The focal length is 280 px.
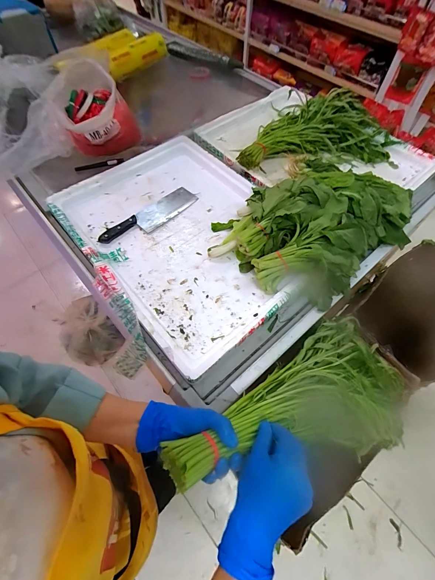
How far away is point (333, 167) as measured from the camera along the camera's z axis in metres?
0.707

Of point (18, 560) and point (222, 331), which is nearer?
point (18, 560)

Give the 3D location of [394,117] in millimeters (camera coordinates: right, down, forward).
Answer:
(1102, -1076, 1716)

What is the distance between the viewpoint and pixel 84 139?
74.5cm

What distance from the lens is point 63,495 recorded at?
26.0 cm

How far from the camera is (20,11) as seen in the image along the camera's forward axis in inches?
41.12

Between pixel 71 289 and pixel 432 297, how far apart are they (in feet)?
5.792

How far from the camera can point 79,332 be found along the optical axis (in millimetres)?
1363

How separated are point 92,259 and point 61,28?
1.563 meters

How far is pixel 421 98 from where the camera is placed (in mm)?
1544

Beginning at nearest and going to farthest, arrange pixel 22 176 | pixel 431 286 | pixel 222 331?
pixel 222 331
pixel 22 176
pixel 431 286

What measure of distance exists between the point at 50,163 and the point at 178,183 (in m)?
0.469

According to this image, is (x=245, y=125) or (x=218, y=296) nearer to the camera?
(x=218, y=296)

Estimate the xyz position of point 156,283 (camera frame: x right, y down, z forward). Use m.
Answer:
(-0.134, -0.014, 0.608)

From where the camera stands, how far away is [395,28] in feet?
4.921

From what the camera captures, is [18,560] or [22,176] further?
[22,176]

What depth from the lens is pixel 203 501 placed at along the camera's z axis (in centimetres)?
114.5

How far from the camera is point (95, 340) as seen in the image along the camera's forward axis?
52.65 inches

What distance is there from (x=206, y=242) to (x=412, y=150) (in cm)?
69.2

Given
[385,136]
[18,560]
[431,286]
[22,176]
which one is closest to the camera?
[18,560]

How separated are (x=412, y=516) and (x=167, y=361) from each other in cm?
132.2

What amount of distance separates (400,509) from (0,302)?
216.1 centimetres

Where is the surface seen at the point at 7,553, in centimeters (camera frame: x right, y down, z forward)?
(-15.5, 19.4, 20.3)
